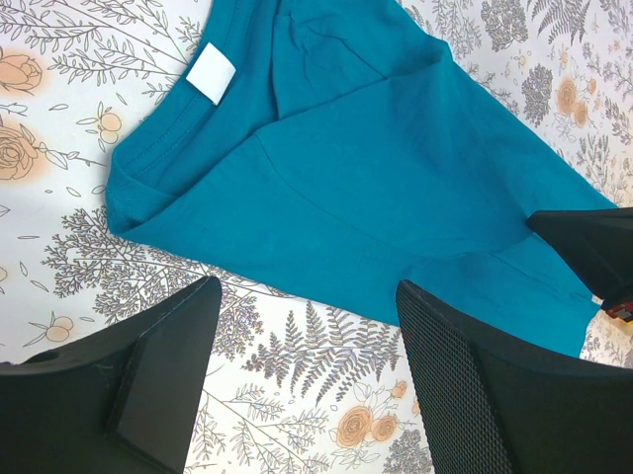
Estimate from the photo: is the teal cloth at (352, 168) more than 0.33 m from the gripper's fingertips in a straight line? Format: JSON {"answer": false}
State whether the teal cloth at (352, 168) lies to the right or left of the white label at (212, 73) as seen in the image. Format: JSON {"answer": "right"}
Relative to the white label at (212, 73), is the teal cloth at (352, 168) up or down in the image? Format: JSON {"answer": "down"}
